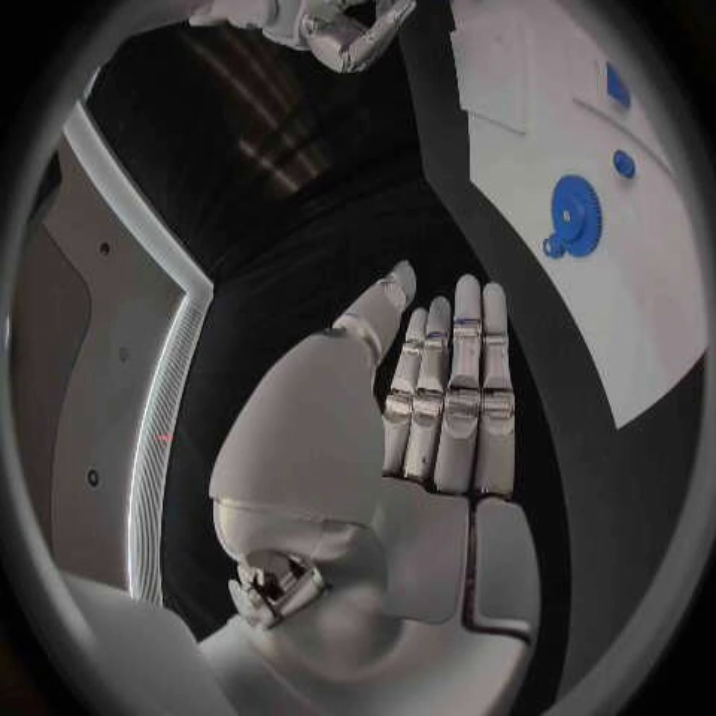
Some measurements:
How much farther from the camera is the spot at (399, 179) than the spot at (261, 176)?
Just about 152 mm.

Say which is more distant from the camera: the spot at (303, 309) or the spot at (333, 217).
That would be the spot at (333, 217).

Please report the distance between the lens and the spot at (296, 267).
I'd estimate 1264 mm.

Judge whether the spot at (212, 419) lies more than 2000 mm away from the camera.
No.

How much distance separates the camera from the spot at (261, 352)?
The spot at (261, 352) sits about 1125 mm away.

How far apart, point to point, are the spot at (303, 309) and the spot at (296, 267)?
Close to 315 mm.

